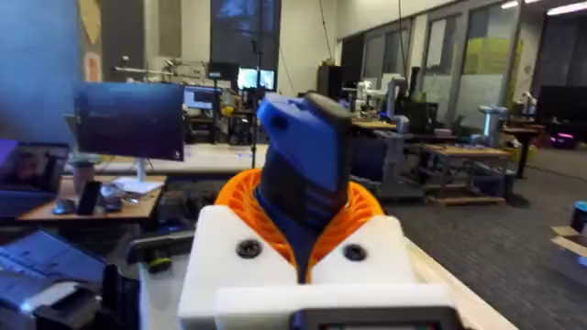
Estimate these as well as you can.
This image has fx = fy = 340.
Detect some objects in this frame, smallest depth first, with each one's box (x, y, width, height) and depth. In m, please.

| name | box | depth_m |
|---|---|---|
| black smartphone | [76, 181, 26, 34] | 1.392 |
| wooden workbench | [15, 176, 151, 50] | 1.436 |
| laptop | [0, 139, 69, 81] | 1.507 |
| cup | [72, 162, 23, 34] | 1.596 |
| black computer monitor | [76, 82, 108, 79] | 1.709 |
| white paper | [113, 177, 51, 17] | 1.745 |
| white paper | [84, 51, 19, 31] | 3.363 |
| wooden workbench | [417, 144, 92, 61] | 4.481 |
| wooden workbench | [352, 119, 44, 11] | 4.514 |
| black computer monitor | [183, 86, 39, 24] | 4.888 |
| black computer monitor | [536, 86, 51, 38] | 6.241 |

